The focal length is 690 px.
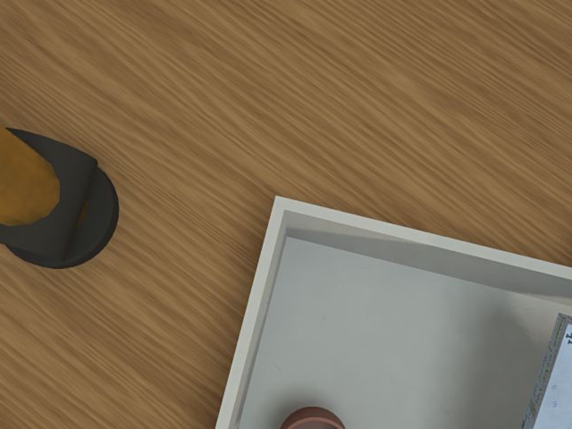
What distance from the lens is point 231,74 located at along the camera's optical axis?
2.697 feet

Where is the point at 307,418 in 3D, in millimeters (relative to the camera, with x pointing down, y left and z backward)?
(193, -21, -647)

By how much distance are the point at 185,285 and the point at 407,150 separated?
0.985 feet

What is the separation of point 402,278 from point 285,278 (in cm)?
13.2

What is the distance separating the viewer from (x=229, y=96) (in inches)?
32.17

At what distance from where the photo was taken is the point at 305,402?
0.75 meters

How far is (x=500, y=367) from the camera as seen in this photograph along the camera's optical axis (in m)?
0.75

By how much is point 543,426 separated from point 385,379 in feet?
0.77

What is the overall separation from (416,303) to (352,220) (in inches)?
7.80

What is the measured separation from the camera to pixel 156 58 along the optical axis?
0.83m

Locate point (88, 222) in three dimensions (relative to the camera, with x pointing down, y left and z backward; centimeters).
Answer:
(0.9, 21.7, -75.7)

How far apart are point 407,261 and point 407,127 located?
168mm

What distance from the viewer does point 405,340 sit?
2.493 feet

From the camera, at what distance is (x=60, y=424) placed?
2.472 feet

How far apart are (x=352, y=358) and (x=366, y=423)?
70 millimetres

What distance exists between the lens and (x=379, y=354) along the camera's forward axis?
758 mm

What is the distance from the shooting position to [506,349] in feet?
2.48

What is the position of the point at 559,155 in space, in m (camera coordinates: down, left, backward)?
(-0.070, -0.321, -0.798)
